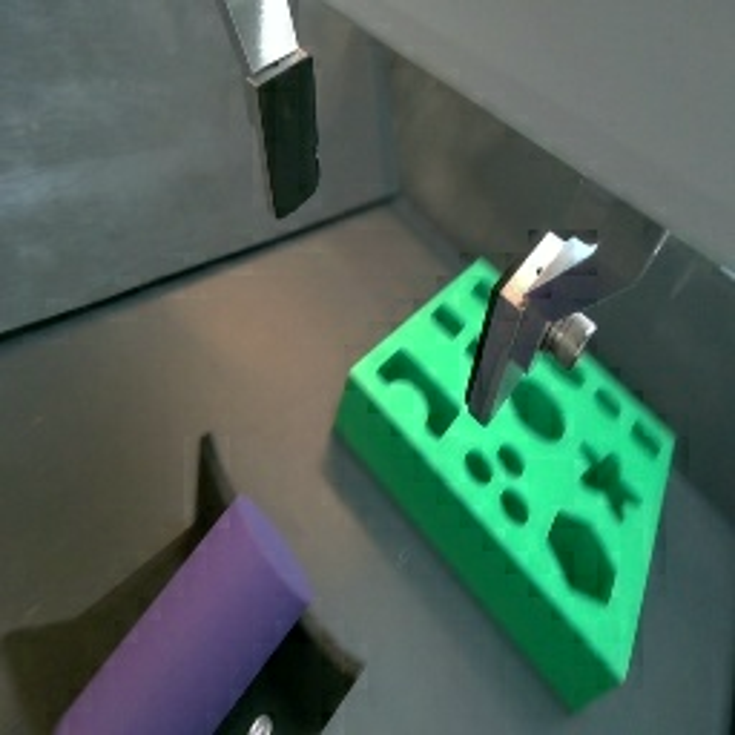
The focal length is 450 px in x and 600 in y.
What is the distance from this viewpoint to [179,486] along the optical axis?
298 millimetres

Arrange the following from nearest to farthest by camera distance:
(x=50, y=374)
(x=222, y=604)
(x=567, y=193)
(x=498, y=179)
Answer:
(x=222, y=604) < (x=50, y=374) < (x=567, y=193) < (x=498, y=179)

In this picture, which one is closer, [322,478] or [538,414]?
[322,478]

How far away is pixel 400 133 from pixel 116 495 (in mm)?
484

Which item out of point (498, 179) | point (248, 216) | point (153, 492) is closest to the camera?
point (153, 492)

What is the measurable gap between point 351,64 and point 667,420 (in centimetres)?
47.8

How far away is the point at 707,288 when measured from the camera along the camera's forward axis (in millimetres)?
438

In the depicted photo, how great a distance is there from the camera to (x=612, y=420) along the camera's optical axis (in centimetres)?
40.6

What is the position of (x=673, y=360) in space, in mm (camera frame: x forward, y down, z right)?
(463, -6, 327)

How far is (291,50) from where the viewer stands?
5.59 inches

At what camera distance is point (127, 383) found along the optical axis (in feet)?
1.07

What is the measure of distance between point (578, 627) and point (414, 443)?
13.3 centimetres

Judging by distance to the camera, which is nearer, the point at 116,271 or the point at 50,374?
the point at 50,374

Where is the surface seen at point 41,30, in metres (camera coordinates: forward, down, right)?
(0.332, -0.189, -0.237)

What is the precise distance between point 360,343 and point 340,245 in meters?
0.12

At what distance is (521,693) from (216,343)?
29.9 cm

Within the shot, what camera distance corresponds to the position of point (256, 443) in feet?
1.10

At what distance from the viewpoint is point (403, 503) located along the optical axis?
0.34 m

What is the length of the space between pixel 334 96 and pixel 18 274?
36.3 cm

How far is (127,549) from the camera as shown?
0.874 feet

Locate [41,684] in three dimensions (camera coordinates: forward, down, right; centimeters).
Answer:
(19.4, 10.4, -13.9)

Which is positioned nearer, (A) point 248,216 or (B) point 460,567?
(B) point 460,567

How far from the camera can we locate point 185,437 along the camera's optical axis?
0.32 m
